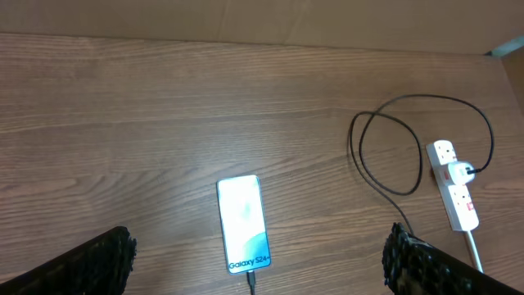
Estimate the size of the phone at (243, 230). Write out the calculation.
Physical span ≈ 15.9 cm
Edges: (237, 177), (249, 269)
Span in pixels = √((249 - 237)² + (269 - 177)²) = 93 px
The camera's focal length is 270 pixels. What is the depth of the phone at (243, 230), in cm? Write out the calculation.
Distance = focal length · physical span / span in pixels = 270 · 15.9 / 93 = 46.2 cm
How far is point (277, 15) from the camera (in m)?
0.512
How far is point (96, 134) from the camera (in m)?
0.440
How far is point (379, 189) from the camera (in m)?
0.578
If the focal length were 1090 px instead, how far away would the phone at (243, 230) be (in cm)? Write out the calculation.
Distance = focal length · physical span / span in pixels = 1090 · 15.9 / 93 = 186.4 cm
